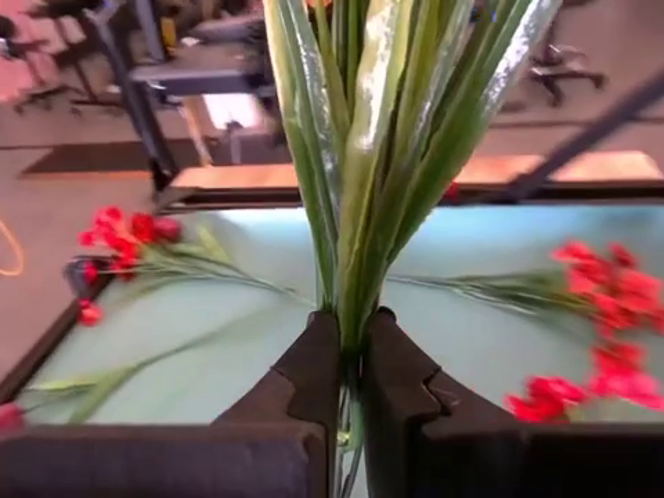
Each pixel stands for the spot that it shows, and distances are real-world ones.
The straight-line distance between the spot at <299, 403> and the spot at <220, 186> is 0.733 m.
The straight-line distance between the spot at <617, 47> and the spot at <659, 22> is 0.603 m.
The straight-line distance between the spot at <410, 60> and the spot at <235, 226> is 0.585 m.
Seen from the camera, the spot at <659, 22> lies at a depth of 3.641 m.
Comparing the spot at <617, 47> and the spot at <202, 347>, the more distant object is the spot at <617, 47>.
